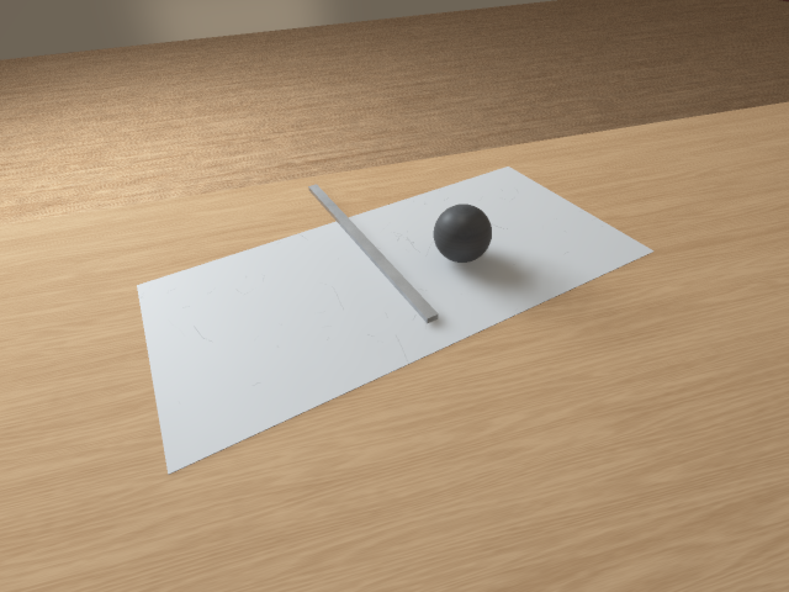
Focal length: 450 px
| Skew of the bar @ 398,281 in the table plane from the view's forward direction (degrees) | 27 |
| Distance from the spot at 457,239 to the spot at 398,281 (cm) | 7 |
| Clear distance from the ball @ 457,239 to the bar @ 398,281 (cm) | 4 |
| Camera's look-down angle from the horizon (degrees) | 42 |
